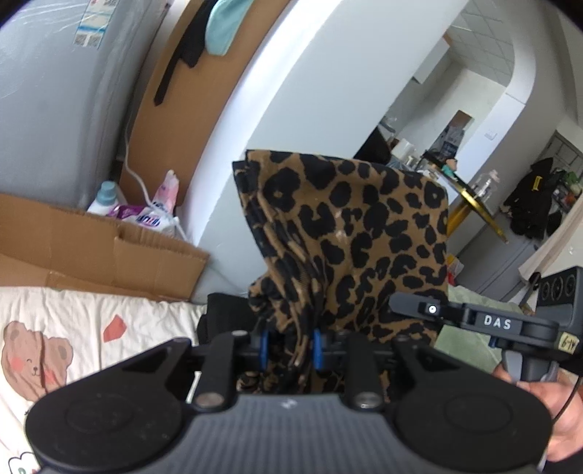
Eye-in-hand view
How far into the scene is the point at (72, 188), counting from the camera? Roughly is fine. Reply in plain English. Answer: Depth: 45 cm.
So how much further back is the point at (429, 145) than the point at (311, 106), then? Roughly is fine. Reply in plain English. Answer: Looks like 205 cm.
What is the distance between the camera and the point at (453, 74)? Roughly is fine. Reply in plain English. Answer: Somewhere near 219 cm.
